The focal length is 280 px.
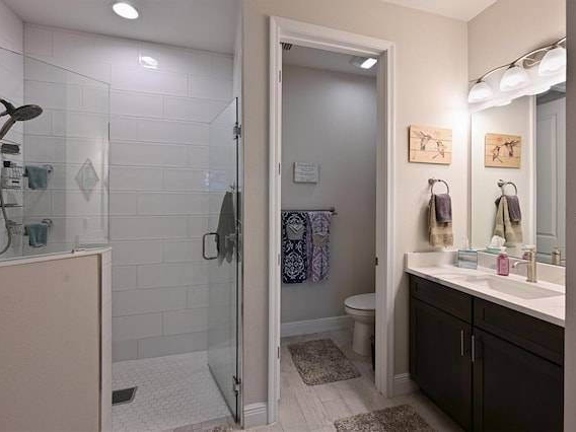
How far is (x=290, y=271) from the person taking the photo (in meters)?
2.79

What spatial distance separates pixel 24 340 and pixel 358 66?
3.18 meters

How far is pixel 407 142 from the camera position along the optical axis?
1.97m

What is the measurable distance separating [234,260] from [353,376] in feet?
4.31

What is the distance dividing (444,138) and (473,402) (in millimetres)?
1646

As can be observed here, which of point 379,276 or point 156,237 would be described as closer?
point 379,276

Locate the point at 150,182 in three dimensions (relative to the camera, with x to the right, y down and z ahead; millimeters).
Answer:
(-1154, -284, 2400)

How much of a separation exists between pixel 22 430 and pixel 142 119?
2.07m

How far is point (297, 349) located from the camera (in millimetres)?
2589

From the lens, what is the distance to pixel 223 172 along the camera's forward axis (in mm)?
2023

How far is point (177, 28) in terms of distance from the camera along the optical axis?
2.16m

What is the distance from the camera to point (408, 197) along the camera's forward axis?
199cm

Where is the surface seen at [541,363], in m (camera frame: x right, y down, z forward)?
(1.06, 0.62, 1.18)

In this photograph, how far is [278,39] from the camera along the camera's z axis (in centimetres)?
168

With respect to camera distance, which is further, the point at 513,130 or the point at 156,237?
the point at 156,237

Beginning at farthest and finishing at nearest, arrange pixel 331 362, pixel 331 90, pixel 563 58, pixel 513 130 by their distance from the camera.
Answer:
pixel 331 90, pixel 331 362, pixel 513 130, pixel 563 58

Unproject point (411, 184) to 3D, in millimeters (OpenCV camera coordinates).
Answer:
(866, -223, 1990)

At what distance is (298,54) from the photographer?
265 centimetres

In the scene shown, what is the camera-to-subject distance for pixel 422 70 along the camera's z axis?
6.54 ft

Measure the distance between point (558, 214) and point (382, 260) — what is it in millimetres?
1001

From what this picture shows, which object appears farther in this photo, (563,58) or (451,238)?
(451,238)

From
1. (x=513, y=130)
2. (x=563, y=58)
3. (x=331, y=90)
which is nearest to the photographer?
(x=563, y=58)

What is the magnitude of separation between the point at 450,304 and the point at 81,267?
199 cm
